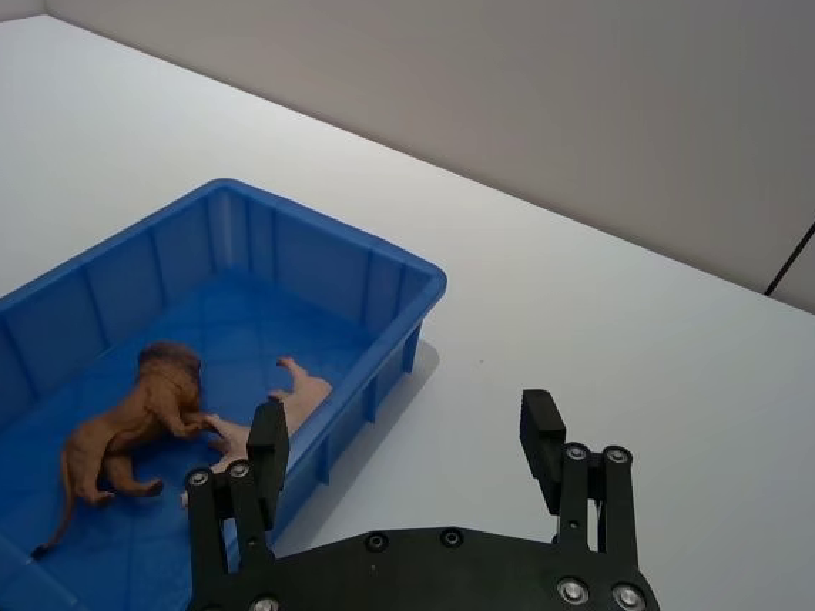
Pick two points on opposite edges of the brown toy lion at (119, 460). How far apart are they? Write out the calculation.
True span ≈ 5.2 cm
Endpoints: (79, 426), (159, 493)
Apparent span = √((159 − 79)² + (493 − 426)²) = 104 px
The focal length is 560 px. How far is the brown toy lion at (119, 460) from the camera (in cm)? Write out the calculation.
Distance = focal length × true span / apparent span = 560 × 5.2 / 104 = 28.0 cm
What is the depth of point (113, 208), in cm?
47.5
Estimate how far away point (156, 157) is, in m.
0.546
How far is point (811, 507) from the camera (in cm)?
31.5
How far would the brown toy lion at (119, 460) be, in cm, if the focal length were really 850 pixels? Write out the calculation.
Distance = focal length × true span / apparent span = 850 × 5.2 / 104 = 42.5 cm
